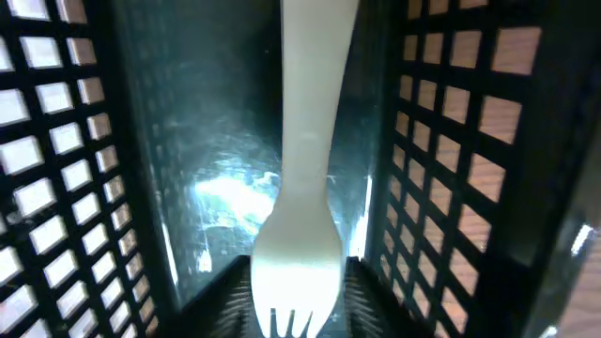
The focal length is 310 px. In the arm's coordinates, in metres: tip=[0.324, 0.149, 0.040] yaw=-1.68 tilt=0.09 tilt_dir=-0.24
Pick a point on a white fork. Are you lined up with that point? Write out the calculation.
White fork: pixel (297, 263)
Spot straight below the gripper: (297, 279)
Gap right in the picture ≈ 0.000 m
Gap up in the picture ≈ 0.009 m
Picture right, in the arm's axes = (cos(yaw), sin(yaw)) = (cos(-1.68), sin(-1.68)) = (-0.109, -0.994)
Picture up, in the arm's axes = (-sin(yaw), cos(yaw)) = (0.994, -0.109)
Move = gap right × picture right + gap up × picture up = 0.000 × (-0.109, -0.994) + 0.009 × (0.994, -0.109) = (0.009, -0.001) m
Target = tip + move = (0.324, 0.149) + (0.009, -0.001) = (0.333, 0.148) m
Length of the move = √(0.009² + (-0.001)²) = 0.009 m
Lined up (within 0.02 m)? 0.009 < 0.02, so yes
